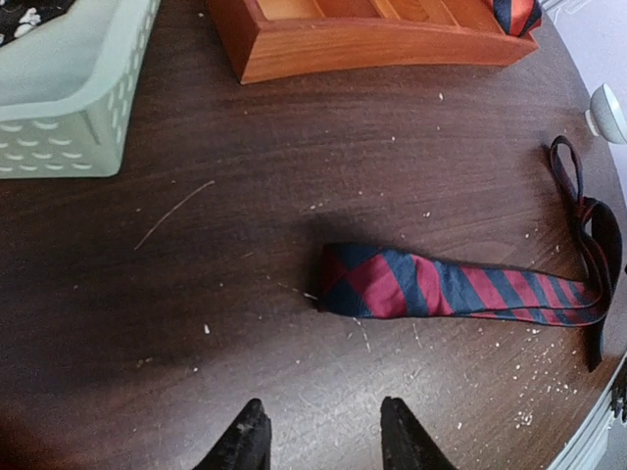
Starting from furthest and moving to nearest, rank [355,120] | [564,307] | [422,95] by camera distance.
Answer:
[564,307] → [422,95] → [355,120]

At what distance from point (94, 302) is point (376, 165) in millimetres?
184

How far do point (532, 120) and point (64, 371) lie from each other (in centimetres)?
47.3

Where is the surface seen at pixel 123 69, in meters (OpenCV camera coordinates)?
(-0.060, -0.053, 0.077)

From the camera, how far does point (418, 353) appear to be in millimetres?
202

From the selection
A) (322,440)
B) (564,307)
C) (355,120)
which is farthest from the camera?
(564,307)

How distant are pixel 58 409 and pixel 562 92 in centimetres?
66.6

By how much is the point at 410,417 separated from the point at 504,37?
0.324m

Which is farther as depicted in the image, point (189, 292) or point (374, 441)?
point (374, 441)

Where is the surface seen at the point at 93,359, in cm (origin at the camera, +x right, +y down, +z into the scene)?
(-11.3, 5.7, 12.9)

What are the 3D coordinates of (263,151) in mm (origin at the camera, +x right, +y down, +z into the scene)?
(-34, -53, 180)

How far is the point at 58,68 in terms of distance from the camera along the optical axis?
0.133 m

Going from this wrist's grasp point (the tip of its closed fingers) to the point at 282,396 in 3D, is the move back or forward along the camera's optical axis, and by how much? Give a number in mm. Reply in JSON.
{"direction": "forward", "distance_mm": 71}

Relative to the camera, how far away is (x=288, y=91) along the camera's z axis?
7.58 inches

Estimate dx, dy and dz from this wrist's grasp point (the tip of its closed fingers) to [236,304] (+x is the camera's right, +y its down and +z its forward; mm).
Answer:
(-45, -22, 69)

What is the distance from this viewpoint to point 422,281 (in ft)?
0.635

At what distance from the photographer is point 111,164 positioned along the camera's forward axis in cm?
13.0

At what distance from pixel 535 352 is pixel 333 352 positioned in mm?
215

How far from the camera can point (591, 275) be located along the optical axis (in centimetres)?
30.6

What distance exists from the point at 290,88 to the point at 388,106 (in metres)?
0.075

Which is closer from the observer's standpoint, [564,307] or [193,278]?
[193,278]

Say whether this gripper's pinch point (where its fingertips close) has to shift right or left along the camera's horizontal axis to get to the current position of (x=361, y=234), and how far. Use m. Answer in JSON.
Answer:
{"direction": "right", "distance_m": 0.022}

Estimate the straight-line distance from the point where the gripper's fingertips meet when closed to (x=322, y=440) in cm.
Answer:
9.7

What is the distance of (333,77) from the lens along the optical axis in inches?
8.19

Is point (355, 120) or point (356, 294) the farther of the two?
point (355, 120)

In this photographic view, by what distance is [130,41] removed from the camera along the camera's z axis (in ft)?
0.257

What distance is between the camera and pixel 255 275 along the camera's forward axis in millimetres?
169
